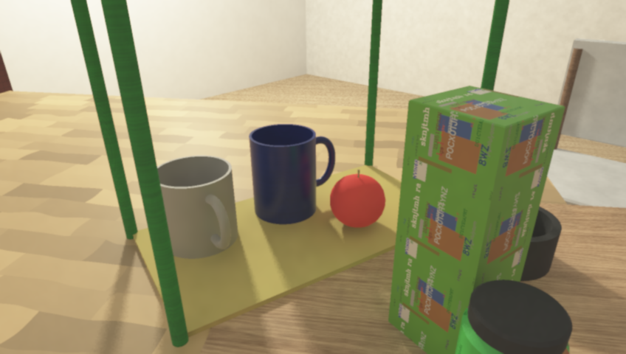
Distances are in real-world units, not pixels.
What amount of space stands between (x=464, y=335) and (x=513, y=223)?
8.3 centimetres

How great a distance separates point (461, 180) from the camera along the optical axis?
0.27 meters

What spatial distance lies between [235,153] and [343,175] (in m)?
0.21

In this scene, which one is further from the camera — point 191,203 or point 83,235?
point 83,235

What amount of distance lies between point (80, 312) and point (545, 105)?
0.43 meters

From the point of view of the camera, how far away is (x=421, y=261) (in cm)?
32.4

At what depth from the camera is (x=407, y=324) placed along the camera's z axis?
1.178 ft

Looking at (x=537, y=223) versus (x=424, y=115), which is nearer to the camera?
(x=424, y=115)

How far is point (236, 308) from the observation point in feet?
1.28

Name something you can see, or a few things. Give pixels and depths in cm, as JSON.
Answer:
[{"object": "mug", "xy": [286, 172], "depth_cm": 49.0}, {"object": "box", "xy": [465, 203], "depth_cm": 27.6}]

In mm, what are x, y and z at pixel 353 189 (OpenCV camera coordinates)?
(47, 15, 481)

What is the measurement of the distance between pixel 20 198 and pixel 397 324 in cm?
55.0

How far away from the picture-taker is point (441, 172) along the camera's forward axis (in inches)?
11.22

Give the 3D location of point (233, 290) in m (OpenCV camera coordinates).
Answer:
(-0.077, 0.111, 0.411)

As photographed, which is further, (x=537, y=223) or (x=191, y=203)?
(x=537, y=223)

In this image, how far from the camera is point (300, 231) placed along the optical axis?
0.51 m

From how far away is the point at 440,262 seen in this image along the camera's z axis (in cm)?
30.8

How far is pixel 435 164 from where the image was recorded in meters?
0.29
